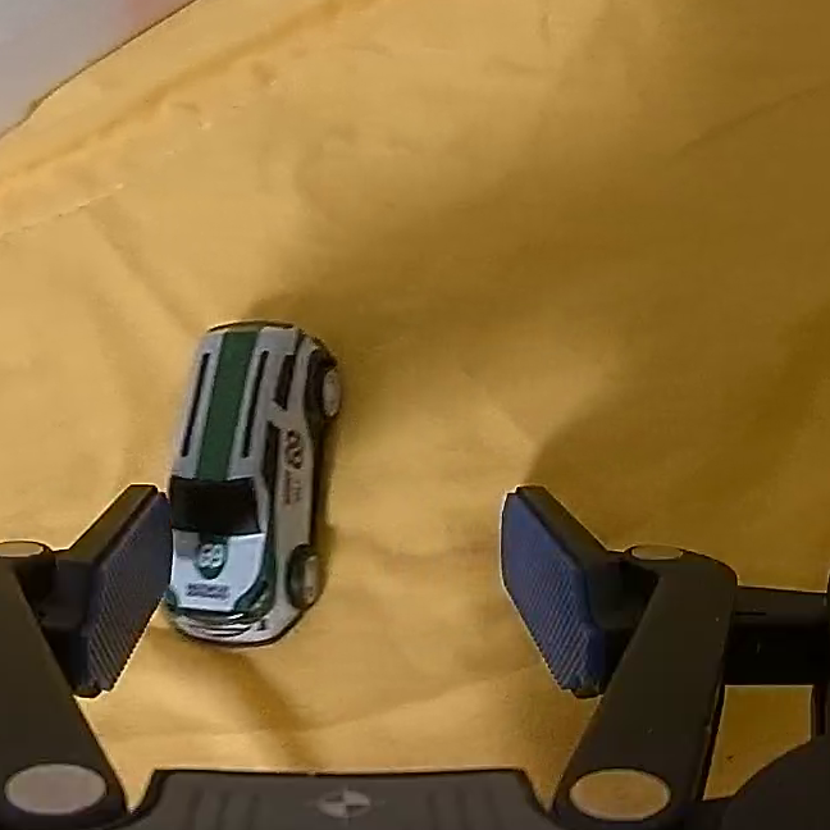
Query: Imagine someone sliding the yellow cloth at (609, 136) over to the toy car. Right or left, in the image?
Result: left
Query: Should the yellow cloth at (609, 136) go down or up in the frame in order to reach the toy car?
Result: down
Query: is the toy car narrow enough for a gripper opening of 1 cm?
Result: nope
